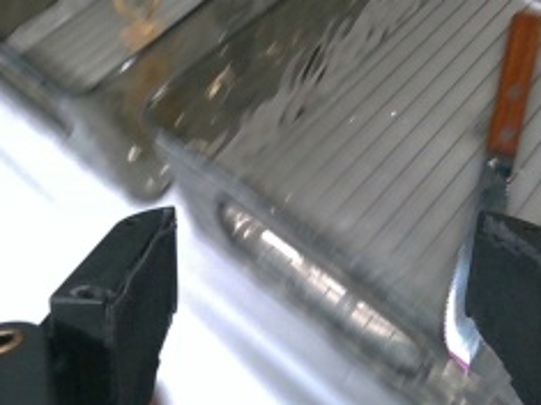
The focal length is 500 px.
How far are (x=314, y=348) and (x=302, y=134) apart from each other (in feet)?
0.355

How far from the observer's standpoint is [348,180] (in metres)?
0.237

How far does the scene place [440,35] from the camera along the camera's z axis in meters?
0.280

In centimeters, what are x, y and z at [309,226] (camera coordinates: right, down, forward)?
(1.8, 1.1, 22.6)

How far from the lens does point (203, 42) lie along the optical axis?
205 millimetres

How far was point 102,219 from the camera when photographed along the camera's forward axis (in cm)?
23.9

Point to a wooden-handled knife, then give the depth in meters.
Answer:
(498,178), 0.223 meters

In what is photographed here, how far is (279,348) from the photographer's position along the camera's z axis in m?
0.198

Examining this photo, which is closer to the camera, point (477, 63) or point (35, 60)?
point (477, 63)

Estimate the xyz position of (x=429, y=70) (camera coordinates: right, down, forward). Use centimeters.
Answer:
(8.5, -7.1, 26.7)

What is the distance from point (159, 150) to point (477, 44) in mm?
195

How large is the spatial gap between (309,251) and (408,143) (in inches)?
4.86

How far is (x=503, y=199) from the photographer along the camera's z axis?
8.60 inches

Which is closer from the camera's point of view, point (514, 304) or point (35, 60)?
point (514, 304)

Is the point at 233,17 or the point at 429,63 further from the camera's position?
the point at 429,63

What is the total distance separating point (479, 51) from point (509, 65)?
0.029 metres

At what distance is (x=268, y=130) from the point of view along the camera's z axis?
9.60 inches

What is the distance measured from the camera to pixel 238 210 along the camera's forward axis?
0.164 m
